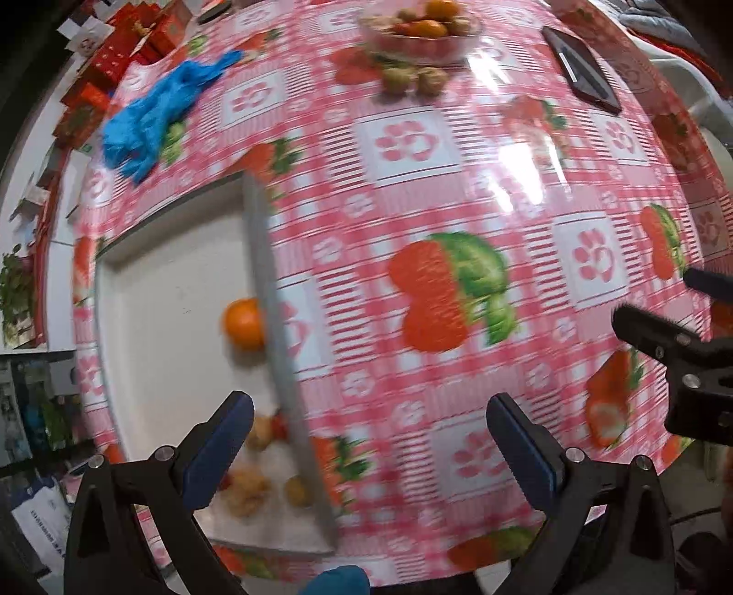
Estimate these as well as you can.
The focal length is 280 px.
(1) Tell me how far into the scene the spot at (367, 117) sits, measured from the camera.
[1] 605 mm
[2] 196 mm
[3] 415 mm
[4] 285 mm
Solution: [2] 196 mm
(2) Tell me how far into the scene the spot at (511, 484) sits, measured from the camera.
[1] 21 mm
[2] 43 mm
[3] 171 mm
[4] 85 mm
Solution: [3] 171 mm
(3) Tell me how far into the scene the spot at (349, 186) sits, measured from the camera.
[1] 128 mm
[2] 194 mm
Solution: [2] 194 mm
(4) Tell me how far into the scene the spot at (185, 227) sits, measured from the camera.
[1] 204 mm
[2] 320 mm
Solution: [1] 204 mm
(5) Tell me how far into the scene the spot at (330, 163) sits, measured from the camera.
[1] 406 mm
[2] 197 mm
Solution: [2] 197 mm
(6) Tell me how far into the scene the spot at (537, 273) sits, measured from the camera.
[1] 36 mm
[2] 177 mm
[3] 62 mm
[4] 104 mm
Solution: [2] 177 mm
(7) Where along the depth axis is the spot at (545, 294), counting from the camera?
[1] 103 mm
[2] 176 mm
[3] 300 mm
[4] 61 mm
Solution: [2] 176 mm
